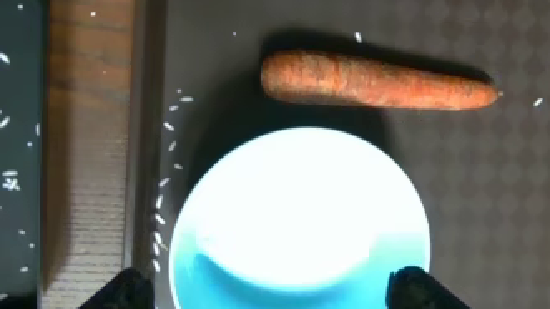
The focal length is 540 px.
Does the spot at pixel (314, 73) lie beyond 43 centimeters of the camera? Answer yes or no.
No

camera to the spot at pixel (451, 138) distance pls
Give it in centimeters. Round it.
30 centimeters

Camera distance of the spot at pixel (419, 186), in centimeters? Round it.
30 centimeters

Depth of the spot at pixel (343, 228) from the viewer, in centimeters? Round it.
29 centimeters

